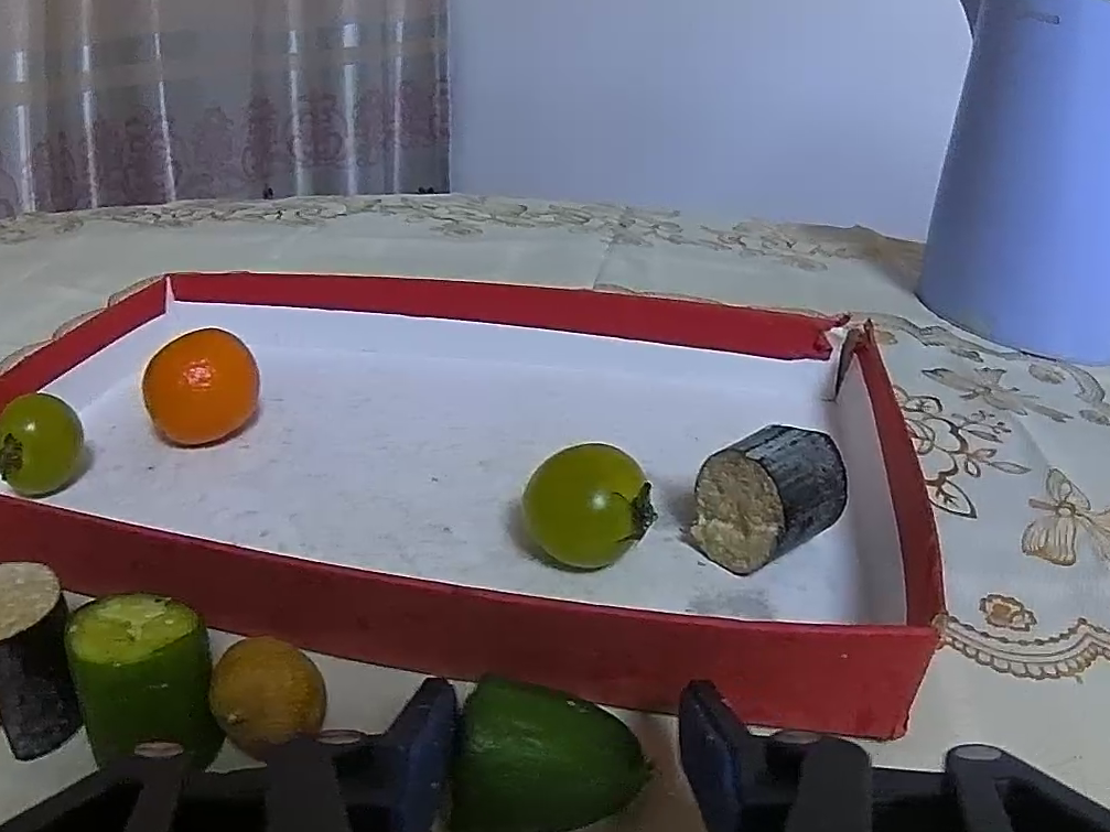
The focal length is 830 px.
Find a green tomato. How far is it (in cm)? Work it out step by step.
Position in the image: (584, 500)
Edges: (541, 550), (632, 458)
Size in pixels = sqrt((632 - 541)^2 + (550 - 458)^2) = 129 px
Physical size ≈ 3.5 cm
Depth = focal length * physical size / size in pixels = 830 * 3.5 / 129 = 22.5 cm
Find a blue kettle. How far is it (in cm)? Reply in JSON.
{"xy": [1049, 252], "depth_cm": 40.0}
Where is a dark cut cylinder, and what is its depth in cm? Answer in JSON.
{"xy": [2, 620], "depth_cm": 15.2}
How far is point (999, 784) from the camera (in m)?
0.078
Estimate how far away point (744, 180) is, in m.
1.105
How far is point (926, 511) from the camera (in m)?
0.200
